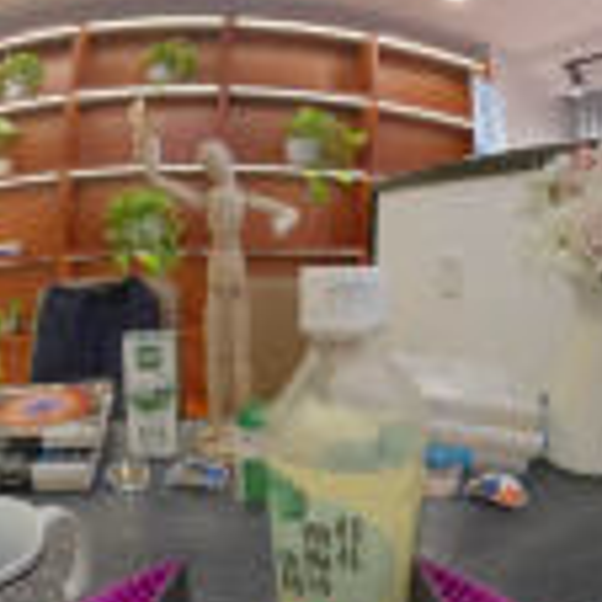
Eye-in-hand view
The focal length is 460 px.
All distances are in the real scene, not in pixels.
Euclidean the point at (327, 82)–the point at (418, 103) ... 0.58 m
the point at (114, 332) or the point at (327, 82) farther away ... the point at (327, 82)
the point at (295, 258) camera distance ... 2.54 m
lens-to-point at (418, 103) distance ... 2.64 m
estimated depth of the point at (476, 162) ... 0.89 m
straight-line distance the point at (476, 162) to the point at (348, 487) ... 0.90 m
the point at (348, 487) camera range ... 0.14 m
